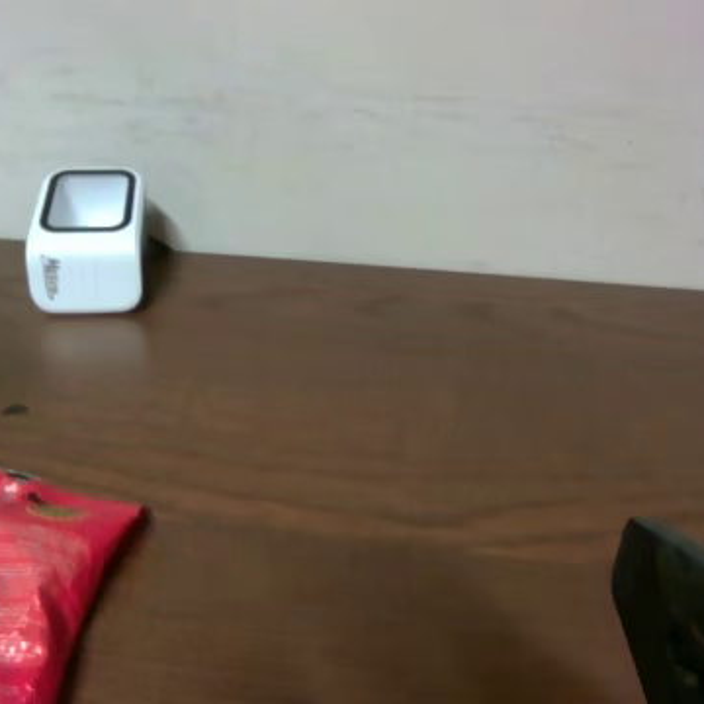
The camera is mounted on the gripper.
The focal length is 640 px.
Side to side, the width of the white barcode scanner at <85, 241> is about 85 mm.
The red packet at <45, 534> lies at roughly 268 mm from the camera.
